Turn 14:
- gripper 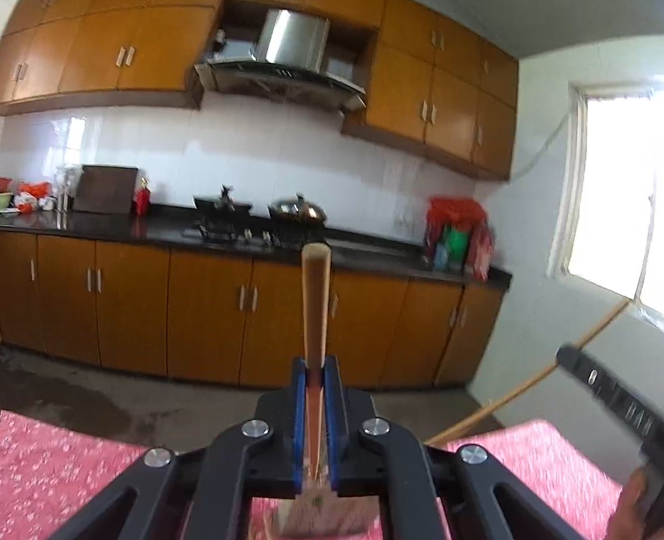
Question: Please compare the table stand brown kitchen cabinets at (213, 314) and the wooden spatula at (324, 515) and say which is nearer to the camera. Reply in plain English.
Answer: Closer: the wooden spatula

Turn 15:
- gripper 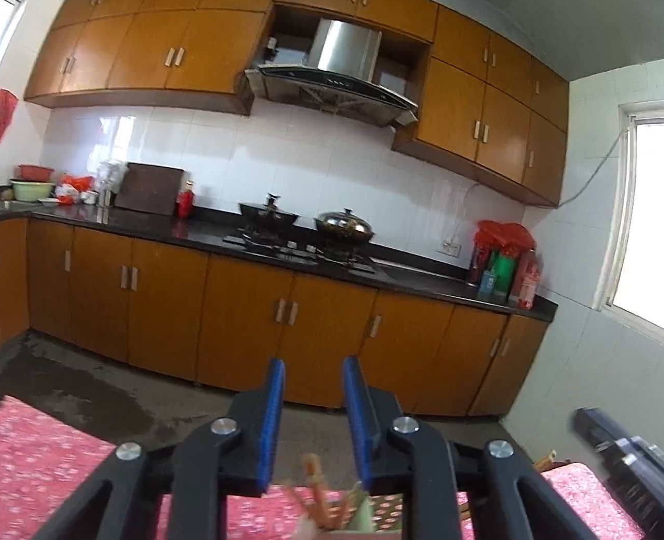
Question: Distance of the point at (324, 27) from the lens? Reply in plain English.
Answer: About 1.34 meters from the camera.

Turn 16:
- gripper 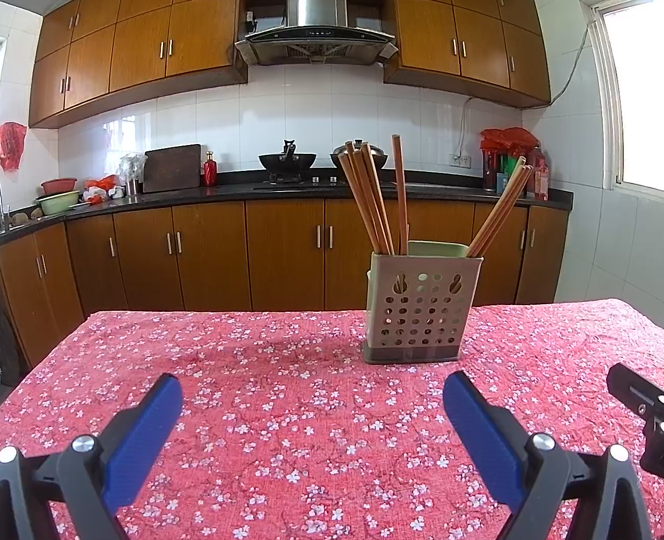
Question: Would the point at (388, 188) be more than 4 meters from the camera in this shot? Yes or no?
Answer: no

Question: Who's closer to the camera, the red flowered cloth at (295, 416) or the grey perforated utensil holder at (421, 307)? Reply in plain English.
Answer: The closer one is the red flowered cloth.

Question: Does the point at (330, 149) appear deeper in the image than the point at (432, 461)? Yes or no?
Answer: yes

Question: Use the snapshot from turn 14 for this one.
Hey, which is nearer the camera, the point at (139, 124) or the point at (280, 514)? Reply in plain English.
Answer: The point at (280, 514), by the look of it.

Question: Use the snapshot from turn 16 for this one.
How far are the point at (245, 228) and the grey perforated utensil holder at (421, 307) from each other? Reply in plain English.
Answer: Just about 1.24 meters.

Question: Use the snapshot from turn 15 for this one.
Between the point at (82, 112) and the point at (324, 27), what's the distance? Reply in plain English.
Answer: approx 1.71 meters

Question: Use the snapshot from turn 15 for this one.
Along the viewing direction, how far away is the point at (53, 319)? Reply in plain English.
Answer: Maybe 1.21 meters.

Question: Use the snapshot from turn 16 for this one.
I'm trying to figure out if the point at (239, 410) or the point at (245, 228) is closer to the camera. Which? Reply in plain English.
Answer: The point at (239, 410).

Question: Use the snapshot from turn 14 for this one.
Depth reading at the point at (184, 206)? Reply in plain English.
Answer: I'd say 1.70 meters.

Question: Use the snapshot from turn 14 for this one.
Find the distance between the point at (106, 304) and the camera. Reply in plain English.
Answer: About 1.19 meters from the camera.

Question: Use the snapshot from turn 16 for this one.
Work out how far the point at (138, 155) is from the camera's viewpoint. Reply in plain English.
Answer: It's roughly 1.71 meters from the lens.

